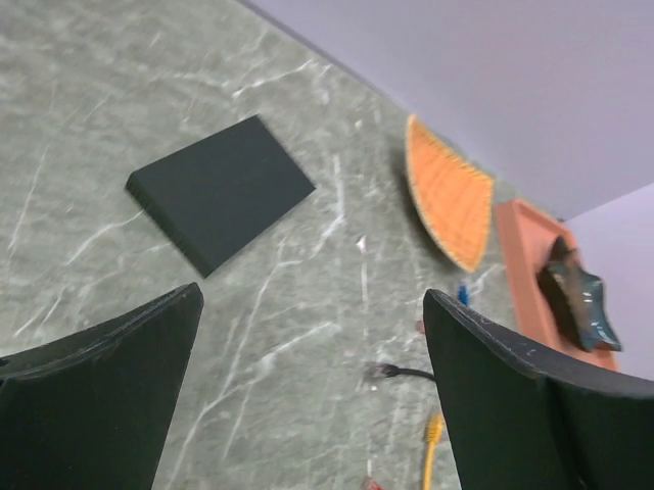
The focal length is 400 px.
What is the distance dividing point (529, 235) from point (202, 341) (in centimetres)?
63.8

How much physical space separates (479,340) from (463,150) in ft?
2.393

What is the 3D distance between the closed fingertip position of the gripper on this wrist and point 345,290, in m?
0.282

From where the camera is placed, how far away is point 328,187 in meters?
0.477

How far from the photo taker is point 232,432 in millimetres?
302

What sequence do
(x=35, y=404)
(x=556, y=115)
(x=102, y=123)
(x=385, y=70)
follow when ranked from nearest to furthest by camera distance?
(x=35, y=404)
(x=102, y=123)
(x=385, y=70)
(x=556, y=115)

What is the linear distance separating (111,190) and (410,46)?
46.9cm

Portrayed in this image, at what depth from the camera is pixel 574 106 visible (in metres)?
0.658

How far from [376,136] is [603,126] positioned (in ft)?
1.403

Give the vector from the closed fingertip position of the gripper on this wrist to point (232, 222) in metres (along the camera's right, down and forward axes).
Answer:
(-0.075, -0.040, 0.197)

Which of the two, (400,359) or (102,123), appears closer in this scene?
(102,123)

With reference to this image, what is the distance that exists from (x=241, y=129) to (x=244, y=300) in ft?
0.559

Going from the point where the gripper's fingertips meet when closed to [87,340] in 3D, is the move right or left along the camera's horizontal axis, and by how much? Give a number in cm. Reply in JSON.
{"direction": "left", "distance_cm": 4.9}

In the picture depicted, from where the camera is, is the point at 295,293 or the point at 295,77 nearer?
the point at 295,293

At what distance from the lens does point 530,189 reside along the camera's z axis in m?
0.844

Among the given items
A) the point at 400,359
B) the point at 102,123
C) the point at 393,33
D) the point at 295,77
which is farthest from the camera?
the point at 393,33

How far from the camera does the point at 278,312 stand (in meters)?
0.369

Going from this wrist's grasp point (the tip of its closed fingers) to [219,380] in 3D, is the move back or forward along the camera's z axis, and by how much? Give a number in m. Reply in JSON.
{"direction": "forward", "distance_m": 0.162}

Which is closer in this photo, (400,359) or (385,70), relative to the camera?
(400,359)

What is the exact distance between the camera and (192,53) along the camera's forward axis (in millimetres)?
431

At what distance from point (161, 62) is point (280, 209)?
19.5 cm

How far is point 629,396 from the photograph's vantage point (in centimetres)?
4.7

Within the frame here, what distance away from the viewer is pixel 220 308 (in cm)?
33.6

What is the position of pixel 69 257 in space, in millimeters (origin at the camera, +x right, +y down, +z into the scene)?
(-183, 7, 283)

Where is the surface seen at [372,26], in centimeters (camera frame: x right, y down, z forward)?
(6.6, -31.3, 56.1)

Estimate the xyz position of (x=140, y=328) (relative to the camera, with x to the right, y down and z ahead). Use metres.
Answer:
(-0.048, 0.021, 0.102)

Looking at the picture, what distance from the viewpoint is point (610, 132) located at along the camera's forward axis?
701 millimetres
